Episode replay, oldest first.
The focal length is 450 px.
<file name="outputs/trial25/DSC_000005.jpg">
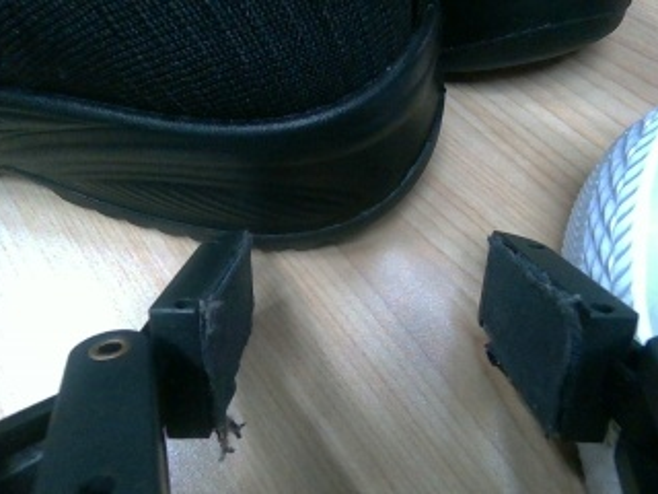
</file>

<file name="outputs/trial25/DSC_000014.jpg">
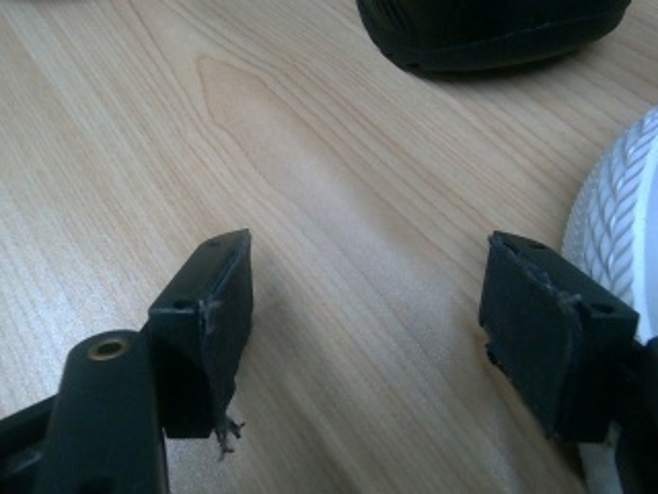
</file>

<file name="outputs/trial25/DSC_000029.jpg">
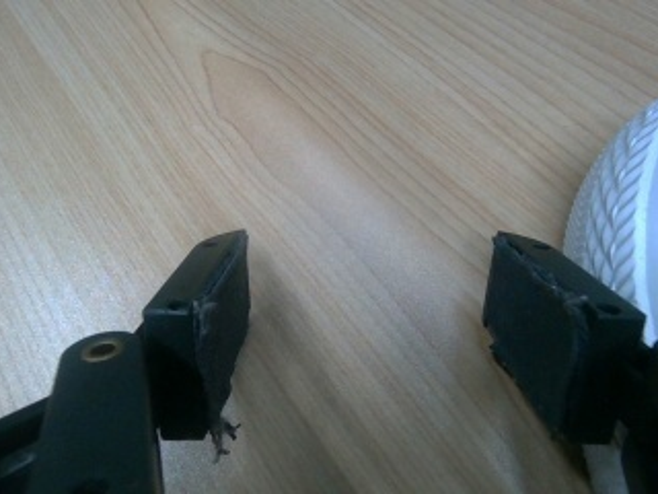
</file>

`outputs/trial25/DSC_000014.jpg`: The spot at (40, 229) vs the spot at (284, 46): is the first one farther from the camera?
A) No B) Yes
A)

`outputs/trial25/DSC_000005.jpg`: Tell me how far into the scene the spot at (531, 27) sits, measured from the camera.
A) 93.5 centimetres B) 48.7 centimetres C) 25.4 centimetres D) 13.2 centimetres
D)

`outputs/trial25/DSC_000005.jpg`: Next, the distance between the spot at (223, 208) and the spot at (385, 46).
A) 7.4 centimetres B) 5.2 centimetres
B)

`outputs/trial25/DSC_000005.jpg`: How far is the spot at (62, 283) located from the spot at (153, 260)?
2.3 centimetres

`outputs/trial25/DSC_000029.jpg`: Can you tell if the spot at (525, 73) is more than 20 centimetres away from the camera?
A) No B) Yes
A)

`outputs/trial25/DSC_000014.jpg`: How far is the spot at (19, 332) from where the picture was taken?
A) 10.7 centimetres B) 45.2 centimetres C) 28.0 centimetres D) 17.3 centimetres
A)

